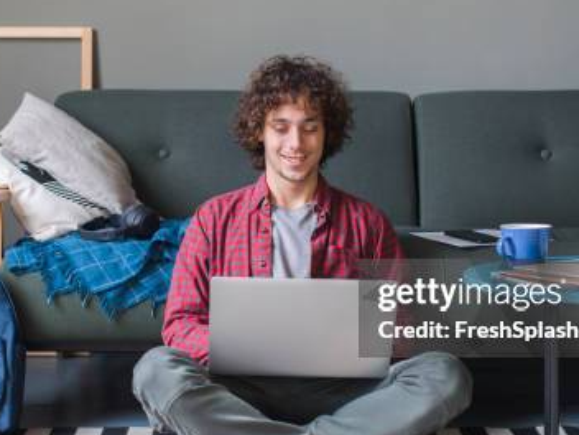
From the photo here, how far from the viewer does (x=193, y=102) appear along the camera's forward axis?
10.9ft

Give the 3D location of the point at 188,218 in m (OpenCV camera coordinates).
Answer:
(-0.29, 0.00, 3.15)

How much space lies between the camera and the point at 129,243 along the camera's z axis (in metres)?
2.72

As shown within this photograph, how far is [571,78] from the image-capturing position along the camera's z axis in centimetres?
363

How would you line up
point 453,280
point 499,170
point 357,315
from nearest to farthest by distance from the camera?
point 357,315
point 453,280
point 499,170

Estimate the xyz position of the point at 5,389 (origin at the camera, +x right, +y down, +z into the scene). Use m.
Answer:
(-0.62, 0.38, 2.44)

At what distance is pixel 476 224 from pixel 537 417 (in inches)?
26.3

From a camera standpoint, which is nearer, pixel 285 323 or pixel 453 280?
pixel 285 323

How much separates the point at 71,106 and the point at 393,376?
153 cm

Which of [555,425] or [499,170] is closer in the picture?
[555,425]

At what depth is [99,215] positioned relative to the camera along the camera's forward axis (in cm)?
288

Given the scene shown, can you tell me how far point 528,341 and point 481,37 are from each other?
3.59ft

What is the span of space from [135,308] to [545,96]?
4.81ft

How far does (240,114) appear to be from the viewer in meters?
2.35

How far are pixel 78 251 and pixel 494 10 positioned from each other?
5.48ft

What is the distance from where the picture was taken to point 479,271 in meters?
2.00

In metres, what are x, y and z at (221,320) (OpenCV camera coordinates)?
(-0.12, 0.19, 2.03)

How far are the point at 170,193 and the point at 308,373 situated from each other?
4.20 ft

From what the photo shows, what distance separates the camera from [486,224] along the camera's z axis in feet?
10.5

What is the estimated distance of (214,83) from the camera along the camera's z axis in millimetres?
3600

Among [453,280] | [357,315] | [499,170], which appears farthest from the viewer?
[499,170]

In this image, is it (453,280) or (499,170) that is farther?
(499,170)

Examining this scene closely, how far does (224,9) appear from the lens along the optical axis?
3.58 metres
